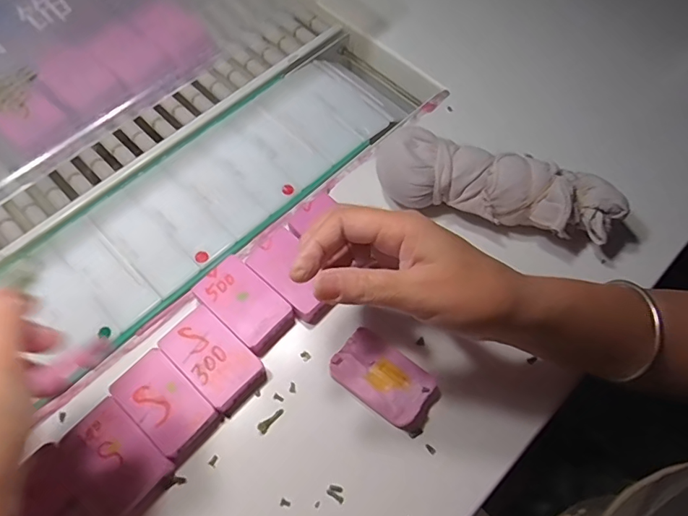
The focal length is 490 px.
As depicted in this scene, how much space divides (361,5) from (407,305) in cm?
42.8

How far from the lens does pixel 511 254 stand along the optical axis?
0.423m

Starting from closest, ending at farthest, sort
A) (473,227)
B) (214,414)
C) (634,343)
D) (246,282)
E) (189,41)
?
(634,343), (214,414), (246,282), (473,227), (189,41)

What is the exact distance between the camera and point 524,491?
401 millimetres

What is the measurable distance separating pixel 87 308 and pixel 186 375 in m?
0.104

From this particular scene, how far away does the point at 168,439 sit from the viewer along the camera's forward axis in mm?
330

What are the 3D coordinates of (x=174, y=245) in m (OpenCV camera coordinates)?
(-0.141, -0.011, 0.402)

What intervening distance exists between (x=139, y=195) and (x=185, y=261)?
0.265ft

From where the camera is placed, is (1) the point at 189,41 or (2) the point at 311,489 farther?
(1) the point at 189,41

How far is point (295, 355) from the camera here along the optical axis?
374 mm

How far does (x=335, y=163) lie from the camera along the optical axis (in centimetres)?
45.0

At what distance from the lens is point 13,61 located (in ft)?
1.225

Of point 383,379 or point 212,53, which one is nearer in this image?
point 383,379

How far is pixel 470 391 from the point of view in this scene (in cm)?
36.3

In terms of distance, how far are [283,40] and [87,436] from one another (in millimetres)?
426

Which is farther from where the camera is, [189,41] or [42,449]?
[189,41]

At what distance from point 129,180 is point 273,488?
0.289 metres

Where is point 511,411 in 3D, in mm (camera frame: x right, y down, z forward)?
(119, 109, 351)

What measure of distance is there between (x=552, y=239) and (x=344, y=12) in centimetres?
34.1

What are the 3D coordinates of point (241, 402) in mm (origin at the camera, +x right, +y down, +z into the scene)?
(-76, 107, 358)

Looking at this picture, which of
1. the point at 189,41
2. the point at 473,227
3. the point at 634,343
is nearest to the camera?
the point at 634,343

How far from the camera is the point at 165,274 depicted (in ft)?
1.285

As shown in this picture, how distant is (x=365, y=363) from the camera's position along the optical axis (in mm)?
363
